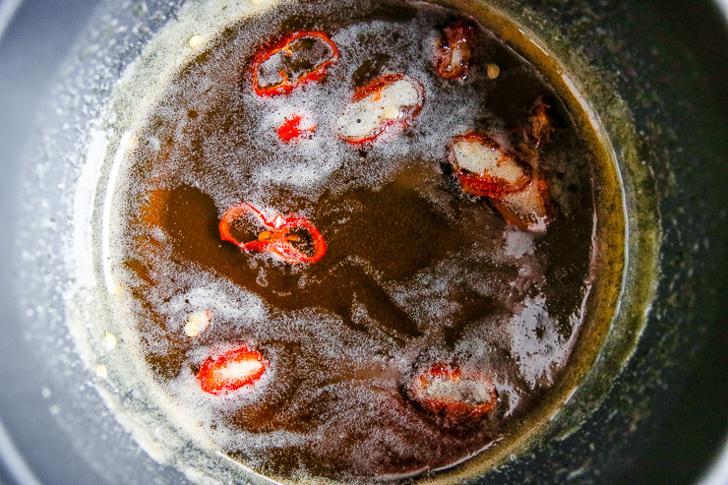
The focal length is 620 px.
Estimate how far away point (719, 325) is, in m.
0.156
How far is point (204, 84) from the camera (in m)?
0.166
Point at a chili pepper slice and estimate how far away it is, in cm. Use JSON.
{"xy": [274, 234], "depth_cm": 16.2}
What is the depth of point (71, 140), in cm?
16.5
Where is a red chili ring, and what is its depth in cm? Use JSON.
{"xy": [300, 79], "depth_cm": 16.2}
